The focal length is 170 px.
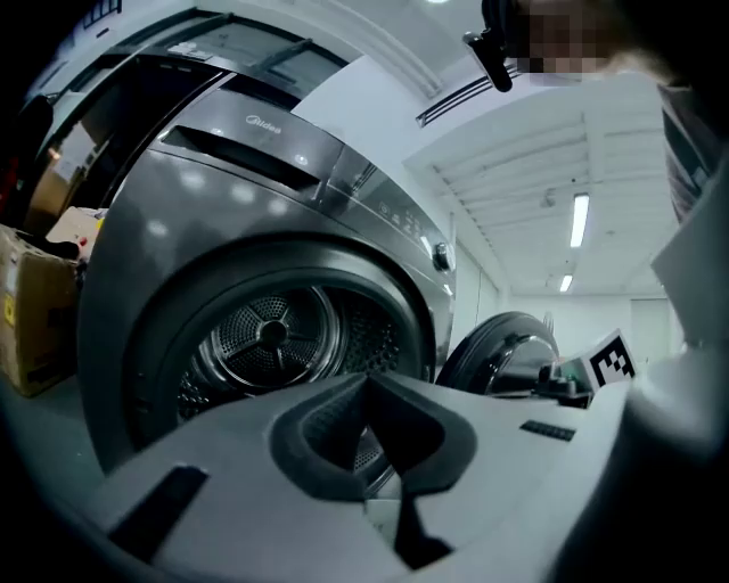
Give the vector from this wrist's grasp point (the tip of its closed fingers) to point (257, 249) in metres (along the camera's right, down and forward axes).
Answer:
(-0.112, -0.092, 0.039)

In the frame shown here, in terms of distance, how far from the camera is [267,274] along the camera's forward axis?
0.15 meters

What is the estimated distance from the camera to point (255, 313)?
1.746ft

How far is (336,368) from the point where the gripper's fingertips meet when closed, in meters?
0.63

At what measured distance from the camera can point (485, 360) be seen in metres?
0.29

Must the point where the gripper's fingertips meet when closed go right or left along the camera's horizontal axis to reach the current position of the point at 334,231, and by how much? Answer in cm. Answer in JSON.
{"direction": "left", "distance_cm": 4.2}

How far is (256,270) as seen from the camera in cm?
15.0

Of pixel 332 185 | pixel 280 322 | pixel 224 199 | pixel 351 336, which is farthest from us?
pixel 351 336

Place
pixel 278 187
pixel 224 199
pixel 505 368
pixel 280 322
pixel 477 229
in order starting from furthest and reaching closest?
pixel 477 229
pixel 280 322
pixel 505 368
pixel 278 187
pixel 224 199

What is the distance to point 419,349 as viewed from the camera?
309 millimetres

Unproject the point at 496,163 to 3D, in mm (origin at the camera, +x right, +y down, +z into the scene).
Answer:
(1487, -1439, 1407)

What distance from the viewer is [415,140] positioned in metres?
1.51

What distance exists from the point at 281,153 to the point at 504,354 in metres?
0.49

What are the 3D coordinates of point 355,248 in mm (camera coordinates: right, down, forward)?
(-12, -50, 208)

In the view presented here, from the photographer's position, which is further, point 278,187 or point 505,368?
point 505,368

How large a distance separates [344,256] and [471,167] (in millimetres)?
2384

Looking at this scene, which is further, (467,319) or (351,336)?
(467,319)

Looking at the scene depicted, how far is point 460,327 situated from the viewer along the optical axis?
261.5 centimetres

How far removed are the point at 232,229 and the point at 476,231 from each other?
3.40 meters

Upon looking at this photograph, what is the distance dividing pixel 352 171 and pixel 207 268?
200mm

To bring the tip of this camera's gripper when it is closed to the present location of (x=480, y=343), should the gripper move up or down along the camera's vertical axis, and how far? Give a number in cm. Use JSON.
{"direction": "down", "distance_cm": 5.7}

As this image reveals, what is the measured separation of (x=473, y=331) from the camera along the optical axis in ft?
1.10

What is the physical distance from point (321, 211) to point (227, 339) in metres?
0.57

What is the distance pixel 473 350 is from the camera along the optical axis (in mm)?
302

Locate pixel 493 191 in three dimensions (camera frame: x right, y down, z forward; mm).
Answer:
(1718, -1310, 1800)

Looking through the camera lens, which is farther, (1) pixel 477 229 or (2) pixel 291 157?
(1) pixel 477 229

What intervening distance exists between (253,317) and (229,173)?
0.52m
